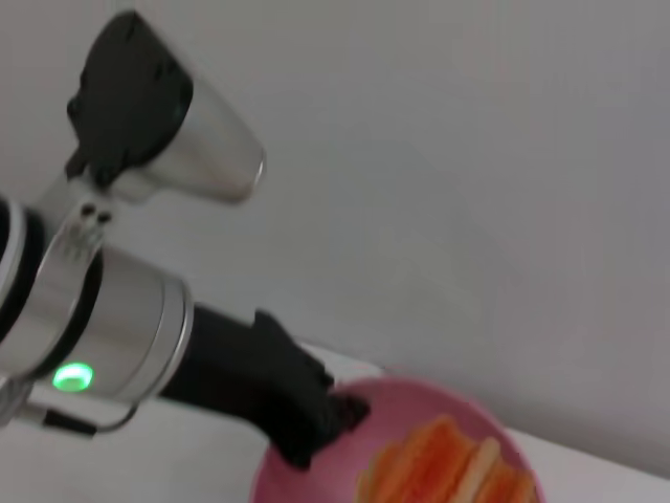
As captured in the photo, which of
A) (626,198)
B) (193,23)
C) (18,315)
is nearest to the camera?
(18,315)

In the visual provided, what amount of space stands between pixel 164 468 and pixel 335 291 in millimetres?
207

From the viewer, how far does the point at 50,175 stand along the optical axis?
719 millimetres

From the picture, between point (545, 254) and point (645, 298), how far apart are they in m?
0.07

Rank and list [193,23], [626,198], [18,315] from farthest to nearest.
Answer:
[193,23], [626,198], [18,315]

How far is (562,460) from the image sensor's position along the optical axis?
1.631 feet

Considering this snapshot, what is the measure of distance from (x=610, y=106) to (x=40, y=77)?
20.84 inches

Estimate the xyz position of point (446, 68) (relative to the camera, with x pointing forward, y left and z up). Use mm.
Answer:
(420, -69, 121)

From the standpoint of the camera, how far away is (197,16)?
1.645 ft

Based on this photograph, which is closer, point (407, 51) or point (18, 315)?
point (18, 315)

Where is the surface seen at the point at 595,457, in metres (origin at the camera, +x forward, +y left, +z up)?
(0.497, -0.196, -0.159)

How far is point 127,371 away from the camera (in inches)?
10.11

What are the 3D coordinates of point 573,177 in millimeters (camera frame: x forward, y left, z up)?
(411, -149, 48)

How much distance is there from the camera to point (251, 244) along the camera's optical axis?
608 mm

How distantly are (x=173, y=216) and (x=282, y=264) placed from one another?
0.13 meters

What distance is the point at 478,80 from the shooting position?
412 millimetres

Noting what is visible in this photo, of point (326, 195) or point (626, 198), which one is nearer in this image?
point (626, 198)

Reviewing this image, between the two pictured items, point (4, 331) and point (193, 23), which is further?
point (193, 23)

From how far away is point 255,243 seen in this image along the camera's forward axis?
0.60 m

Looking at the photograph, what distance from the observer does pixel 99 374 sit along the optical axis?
0.828ft

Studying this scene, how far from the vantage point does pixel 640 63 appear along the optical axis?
35.6 centimetres

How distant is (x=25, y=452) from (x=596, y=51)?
1.791 feet

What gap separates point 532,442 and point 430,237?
18.7 centimetres
